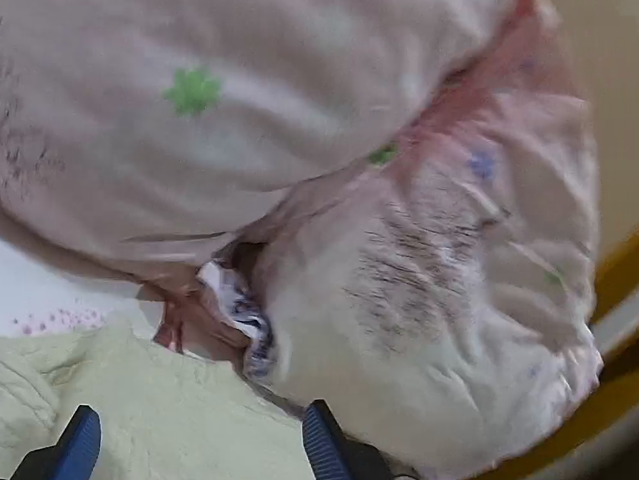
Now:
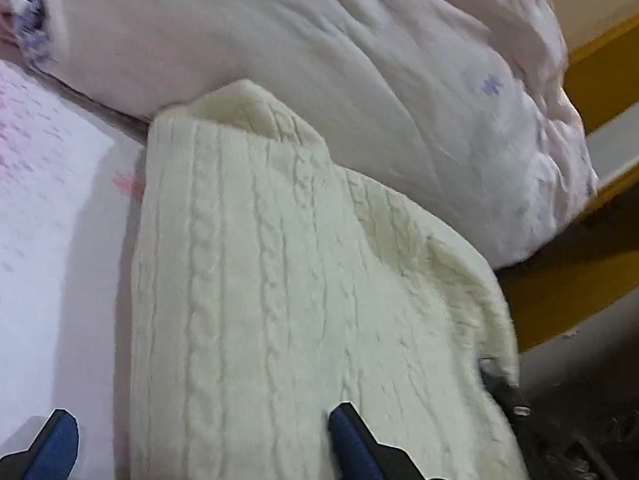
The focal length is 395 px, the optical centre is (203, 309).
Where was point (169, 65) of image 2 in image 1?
[349, 395]
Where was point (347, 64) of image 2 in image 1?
[452, 391]
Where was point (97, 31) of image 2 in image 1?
[310, 370]
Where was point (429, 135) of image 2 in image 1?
[485, 416]
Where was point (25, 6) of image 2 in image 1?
[258, 337]
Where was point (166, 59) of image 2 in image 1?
[348, 392]
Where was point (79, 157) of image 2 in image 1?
[293, 465]
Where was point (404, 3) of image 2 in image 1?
[496, 340]
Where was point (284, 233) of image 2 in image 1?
out of view
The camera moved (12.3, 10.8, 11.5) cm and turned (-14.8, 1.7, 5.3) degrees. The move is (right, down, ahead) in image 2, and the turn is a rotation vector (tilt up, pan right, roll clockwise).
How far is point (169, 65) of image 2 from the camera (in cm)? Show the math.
In image 1: (349, 395)
Lens distortion: too large to triangulate
Estimated depth ≈ 17.7 cm
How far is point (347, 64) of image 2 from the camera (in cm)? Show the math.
In image 1: (452, 391)
Lens distortion: too large to triangulate
Estimated depth ≈ 17.3 cm
